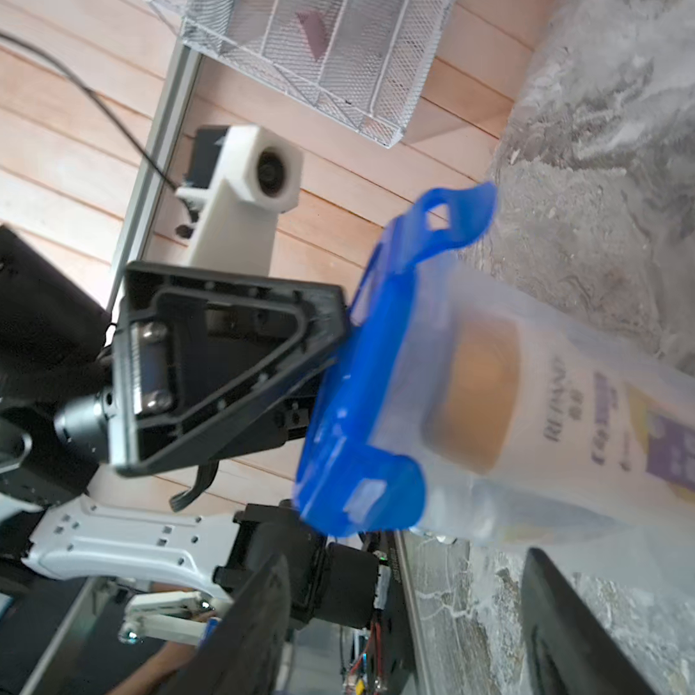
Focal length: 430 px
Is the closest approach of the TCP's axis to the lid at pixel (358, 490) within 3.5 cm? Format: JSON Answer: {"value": true}
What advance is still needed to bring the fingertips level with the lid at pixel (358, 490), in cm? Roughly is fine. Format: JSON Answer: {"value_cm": 1}
